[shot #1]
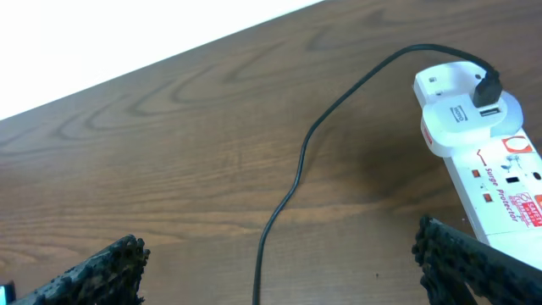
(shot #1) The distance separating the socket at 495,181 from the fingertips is 9.2 inches.
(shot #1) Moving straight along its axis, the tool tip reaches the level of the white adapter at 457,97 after 6.5 inches.
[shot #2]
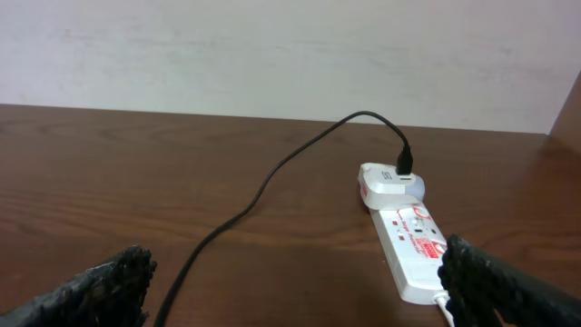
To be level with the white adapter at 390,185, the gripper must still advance 8.6 inches.
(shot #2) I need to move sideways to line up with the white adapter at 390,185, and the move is 4.5 inches right.
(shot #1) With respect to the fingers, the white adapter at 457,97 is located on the right.
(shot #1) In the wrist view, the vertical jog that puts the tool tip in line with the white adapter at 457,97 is 0.6 inches up.
